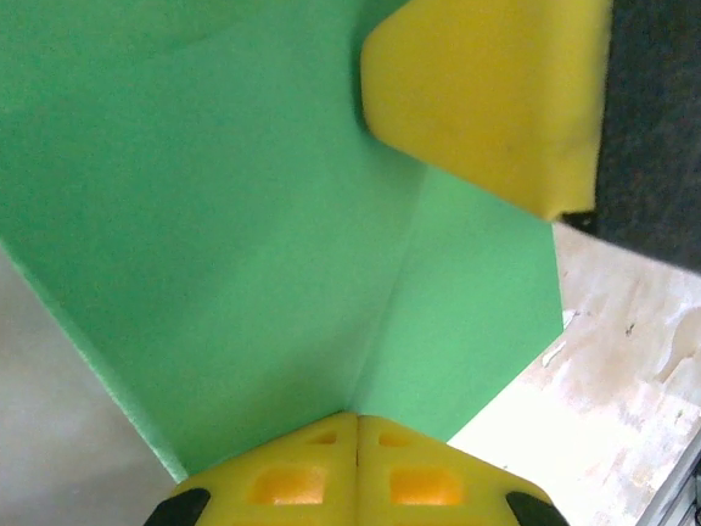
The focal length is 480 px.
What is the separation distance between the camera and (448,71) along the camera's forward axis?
0.191 ft

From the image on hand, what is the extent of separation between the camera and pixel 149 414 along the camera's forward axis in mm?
70

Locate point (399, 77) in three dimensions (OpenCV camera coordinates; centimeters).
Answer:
(0.7, -2.6, 6.6)

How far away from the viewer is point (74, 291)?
61 mm

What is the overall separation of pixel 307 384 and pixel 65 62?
0.060 metres

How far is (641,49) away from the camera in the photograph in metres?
0.044

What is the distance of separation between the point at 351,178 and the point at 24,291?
0.160ft

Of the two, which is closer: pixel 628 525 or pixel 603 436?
pixel 603 436

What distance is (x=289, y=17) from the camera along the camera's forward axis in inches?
2.65

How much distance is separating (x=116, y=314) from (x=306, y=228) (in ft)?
0.101

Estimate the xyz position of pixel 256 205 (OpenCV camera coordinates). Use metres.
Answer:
(-0.014, -0.009, 0.072)

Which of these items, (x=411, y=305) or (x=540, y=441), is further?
(x=540, y=441)

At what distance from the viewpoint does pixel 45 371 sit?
61mm

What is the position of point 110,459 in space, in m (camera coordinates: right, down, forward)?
(-0.035, 0.028, 0.068)

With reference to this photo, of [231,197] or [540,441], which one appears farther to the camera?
[540,441]

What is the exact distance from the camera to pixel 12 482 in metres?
0.062

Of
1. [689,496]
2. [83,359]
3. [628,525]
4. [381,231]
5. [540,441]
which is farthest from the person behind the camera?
[689,496]

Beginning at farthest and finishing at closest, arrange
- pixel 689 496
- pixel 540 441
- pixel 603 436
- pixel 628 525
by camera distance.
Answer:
pixel 689 496 > pixel 628 525 > pixel 603 436 > pixel 540 441

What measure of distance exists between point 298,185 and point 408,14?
2.9 centimetres

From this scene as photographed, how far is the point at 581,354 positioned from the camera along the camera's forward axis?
143 millimetres

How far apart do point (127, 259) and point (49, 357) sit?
0.051 ft

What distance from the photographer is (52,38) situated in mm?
54
